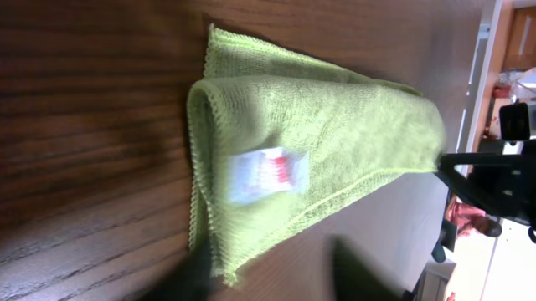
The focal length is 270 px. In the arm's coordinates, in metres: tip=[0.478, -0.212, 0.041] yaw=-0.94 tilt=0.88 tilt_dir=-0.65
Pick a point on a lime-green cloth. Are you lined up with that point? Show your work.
Lime-green cloth: at (274, 99)
Spot straight below the gripper: (186, 206)
Gap right in the picture: about 0.037 m
Gap up in the picture: about 0.049 m
Picture right, in the arm's axes = (cos(yaw), sin(yaw)) = (cos(-0.94), sin(-0.94)) = (0.590, -0.808)
Picture up, in the arm's axes = (-sin(yaw), cos(yaw)) = (0.808, 0.590)
Move = gap right * picture right + gap up * picture up = 0.037 * (0.590, -0.808) + 0.049 * (0.808, 0.590) = (0.061, -0.001) m
New position = tip + move = (0.478, -0.212) + (0.061, -0.001) = (0.539, -0.213) m
Distance to move = sqrt(0.061^2 + (-0.001)^2) = 0.061 m
Lined up (within 0.02 m)? 0.061 >= 0.02, so no
